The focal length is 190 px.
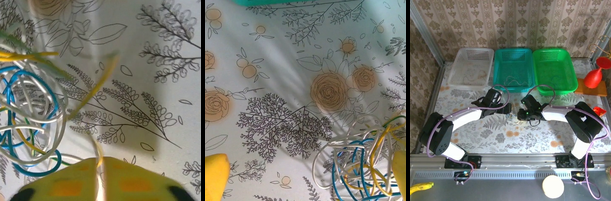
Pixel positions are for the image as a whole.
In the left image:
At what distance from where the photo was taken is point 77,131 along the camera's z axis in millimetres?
109

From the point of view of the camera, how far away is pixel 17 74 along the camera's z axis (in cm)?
11.6

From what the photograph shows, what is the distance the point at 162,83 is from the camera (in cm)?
8.3

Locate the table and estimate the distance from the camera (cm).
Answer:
(194,99), 7.8 cm

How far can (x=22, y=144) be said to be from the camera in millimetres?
132

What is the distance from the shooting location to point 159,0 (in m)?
0.079

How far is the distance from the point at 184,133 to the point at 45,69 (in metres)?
0.082

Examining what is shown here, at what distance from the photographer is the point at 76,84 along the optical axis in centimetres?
10.5

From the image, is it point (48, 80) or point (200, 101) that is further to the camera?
point (48, 80)

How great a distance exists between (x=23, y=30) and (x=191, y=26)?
0.097 m

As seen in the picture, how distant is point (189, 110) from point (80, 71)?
56 mm

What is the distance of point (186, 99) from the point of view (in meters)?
0.079

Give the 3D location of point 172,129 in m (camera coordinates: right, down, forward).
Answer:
(0.031, 0.013, 0.084)

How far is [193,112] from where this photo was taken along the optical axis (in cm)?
7.9

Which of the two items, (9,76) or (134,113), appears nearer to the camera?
(134,113)

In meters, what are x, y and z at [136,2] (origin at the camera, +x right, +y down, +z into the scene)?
(0.016, -0.043, 0.083)

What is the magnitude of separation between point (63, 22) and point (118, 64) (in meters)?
0.041

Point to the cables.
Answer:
(13, 104)

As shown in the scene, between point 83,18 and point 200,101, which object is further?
point 83,18
